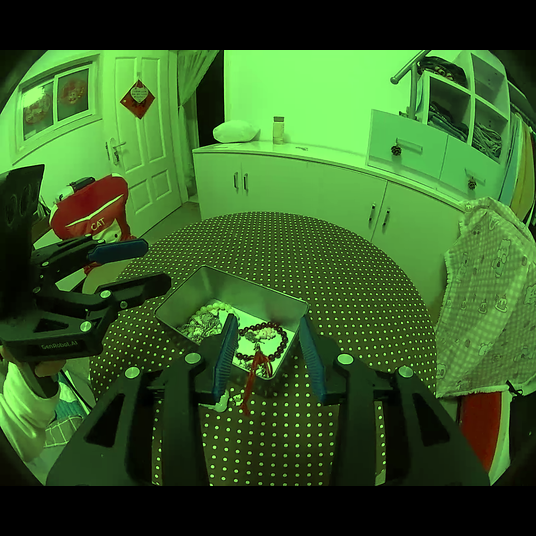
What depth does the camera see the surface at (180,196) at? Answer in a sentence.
Seen from the camera, the surface at (180,196) lies at a depth of 216cm.
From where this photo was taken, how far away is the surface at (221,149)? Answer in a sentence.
The distance between the lens and the surface at (221,149) is 103cm.
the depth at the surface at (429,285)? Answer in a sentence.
The estimated depth of the surface at (429,285) from the camera is 83cm.
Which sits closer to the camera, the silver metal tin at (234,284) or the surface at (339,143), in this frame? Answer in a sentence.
Of the silver metal tin at (234,284) and the surface at (339,143), the lower depth value goes to the silver metal tin at (234,284).
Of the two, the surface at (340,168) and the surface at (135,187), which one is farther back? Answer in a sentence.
Comparing how far the surface at (340,168) and the surface at (135,187) are from the camera, the farther is the surface at (135,187).
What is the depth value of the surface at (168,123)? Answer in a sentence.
Measured from the camera, the surface at (168,123) is 157cm away.
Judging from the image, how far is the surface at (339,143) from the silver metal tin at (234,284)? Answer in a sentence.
The vector from the surface at (339,143) to the silver metal tin at (234,284) has a length of 128cm.
